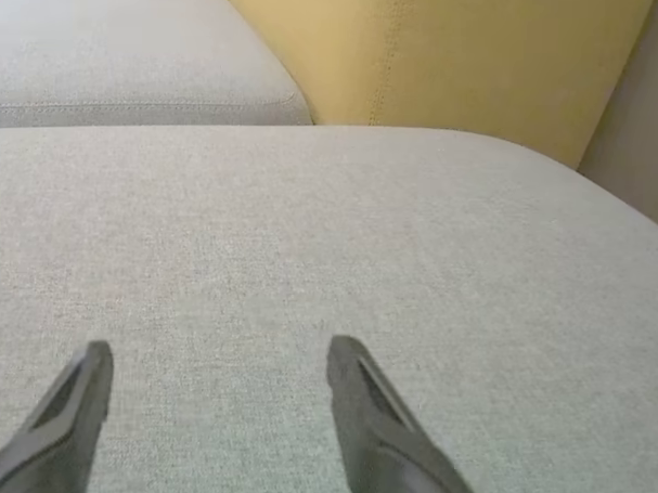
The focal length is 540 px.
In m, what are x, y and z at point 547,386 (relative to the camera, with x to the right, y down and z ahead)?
(0.088, 0.058, 0.235)

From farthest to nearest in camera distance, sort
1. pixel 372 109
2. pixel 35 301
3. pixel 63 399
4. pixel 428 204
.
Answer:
1. pixel 372 109
2. pixel 428 204
3. pixel 35 301
4. pixel 63 399

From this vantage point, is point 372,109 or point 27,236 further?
point 372,109

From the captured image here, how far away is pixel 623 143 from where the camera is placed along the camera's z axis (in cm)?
70.8

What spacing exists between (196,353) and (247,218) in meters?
0.111

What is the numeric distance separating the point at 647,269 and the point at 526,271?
81 mm

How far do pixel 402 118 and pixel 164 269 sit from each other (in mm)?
460

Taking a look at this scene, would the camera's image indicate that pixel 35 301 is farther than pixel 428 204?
No

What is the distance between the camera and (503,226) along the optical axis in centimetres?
34.7

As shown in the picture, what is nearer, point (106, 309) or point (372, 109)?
point (106, 309)

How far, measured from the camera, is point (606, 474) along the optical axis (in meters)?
0.205

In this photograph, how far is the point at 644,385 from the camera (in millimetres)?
249

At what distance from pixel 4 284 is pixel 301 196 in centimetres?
18.1

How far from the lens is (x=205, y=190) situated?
0.324 meters

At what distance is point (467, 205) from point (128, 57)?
505mm

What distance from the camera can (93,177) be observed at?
31.6cm

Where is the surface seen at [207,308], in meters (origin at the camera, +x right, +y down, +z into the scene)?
(-0.053, 0.027, 0.229)

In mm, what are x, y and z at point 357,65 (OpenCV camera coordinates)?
(28, -203, 650)

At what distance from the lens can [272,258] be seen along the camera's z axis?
0.270 m

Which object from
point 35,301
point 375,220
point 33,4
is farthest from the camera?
point 33,4

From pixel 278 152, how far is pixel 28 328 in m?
0.240

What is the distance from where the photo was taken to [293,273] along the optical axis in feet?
0.865

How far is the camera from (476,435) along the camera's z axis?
0.672 ft
